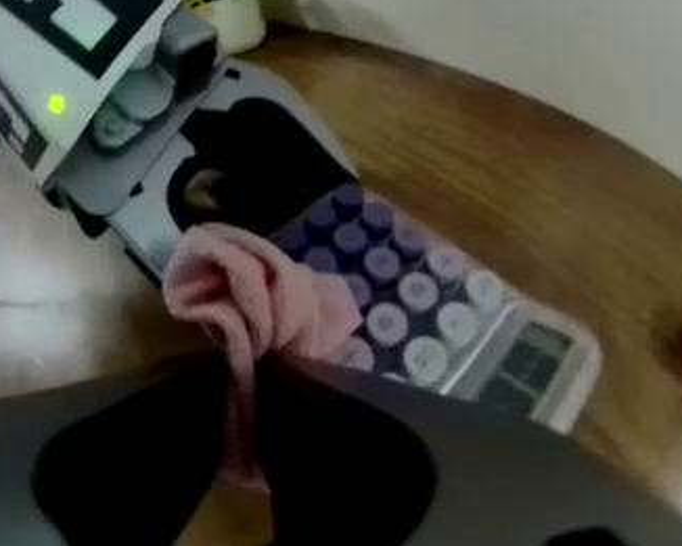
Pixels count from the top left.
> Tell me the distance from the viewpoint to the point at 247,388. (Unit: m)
0.105
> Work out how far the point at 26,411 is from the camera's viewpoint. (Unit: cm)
4.2
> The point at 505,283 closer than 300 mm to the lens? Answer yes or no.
Yes
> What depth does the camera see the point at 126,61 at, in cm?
7.3
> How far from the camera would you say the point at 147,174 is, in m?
0.106
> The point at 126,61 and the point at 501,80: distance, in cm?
32.5
